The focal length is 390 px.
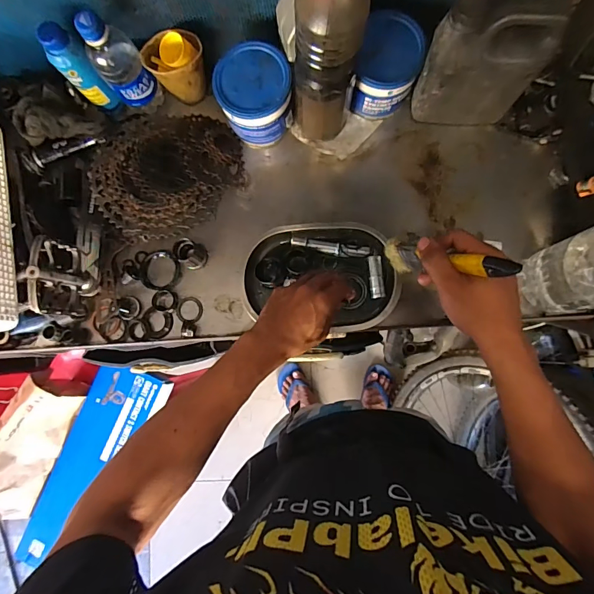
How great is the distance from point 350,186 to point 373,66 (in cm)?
15.8

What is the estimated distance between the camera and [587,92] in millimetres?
523

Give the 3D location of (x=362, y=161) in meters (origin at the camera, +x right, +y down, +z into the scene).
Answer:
(0.098, -0.205, 0.596)

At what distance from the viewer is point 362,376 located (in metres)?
1.37

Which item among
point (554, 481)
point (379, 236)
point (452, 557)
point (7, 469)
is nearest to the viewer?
point (452, 557)

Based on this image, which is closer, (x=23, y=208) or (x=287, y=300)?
(x=287, y=300)

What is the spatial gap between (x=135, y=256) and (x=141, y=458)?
33.6 centimetres

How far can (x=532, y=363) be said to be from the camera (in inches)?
14.59

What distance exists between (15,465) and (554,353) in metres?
1.37

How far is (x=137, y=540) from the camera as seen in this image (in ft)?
1.15

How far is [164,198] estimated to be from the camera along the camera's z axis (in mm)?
580

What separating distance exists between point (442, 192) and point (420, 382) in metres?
0.78

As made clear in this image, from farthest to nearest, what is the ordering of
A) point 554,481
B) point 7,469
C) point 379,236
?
point 7,469 > point 379,236 > point 554,481

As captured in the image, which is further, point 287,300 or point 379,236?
point 379,236

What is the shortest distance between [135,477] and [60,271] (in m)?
0.29

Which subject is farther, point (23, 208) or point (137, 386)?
point (137, 386)

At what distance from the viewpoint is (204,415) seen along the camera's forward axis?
41.3cm

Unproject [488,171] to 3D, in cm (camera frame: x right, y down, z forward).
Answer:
(28.3, -18.6, 58.3)

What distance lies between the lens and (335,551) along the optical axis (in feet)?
0.87

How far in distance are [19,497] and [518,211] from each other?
1.18m

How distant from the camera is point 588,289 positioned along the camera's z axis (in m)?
0.49

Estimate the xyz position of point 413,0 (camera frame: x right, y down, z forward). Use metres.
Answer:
(0.147, -0.375, 0.499)

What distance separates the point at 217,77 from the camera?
0.52 metres
